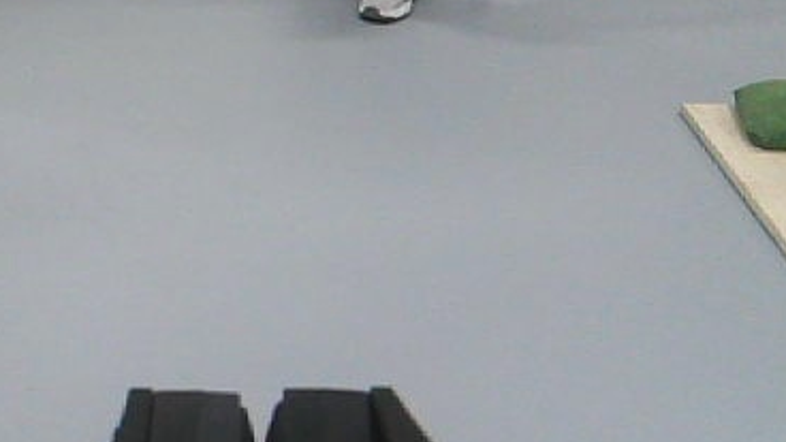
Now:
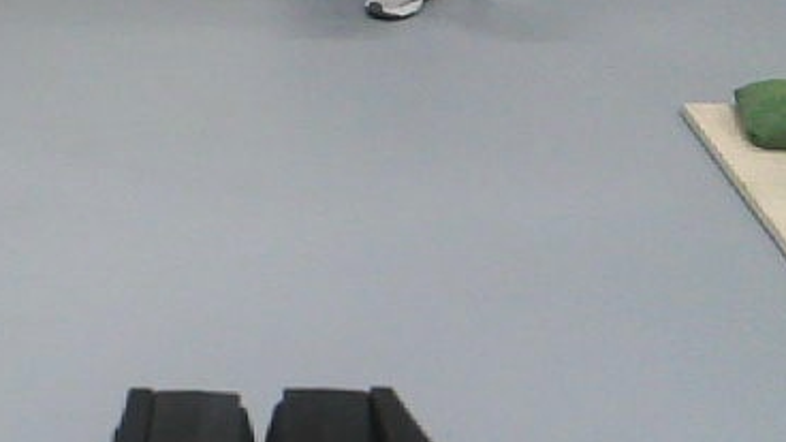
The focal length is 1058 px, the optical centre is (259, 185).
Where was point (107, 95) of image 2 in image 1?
[107, 94]
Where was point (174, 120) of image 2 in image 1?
[174, 120]
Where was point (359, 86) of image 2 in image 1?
[359, 86]
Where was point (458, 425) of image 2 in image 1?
[458, 426]
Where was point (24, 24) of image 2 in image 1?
[24, 24]
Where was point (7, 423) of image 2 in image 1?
[7, 423]
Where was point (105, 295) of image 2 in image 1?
[105, 295]
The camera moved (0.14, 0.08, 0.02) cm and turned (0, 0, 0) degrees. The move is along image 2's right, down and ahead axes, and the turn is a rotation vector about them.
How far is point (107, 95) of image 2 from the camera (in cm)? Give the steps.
Same point in image 1: (107, 94)
Lens distortion: small
Without the rotation = (107, 94) rotated by (0, 0, 0) degrees = (107, 94)
Disparity in y = 94 − 95 = -1 px, too small to triangulate
Depth ≈ 219.6 cm
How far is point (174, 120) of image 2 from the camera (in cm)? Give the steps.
Same point in image 1: (174, 120)
Lens distortion: small
Without the rotation = (174, 120) rotated by (0, 0, 0) degrees = (174, 120)
Disparity in x = 174 − 174 = 0 px, too small to triangulate
Depth ≈ 210.3 cm
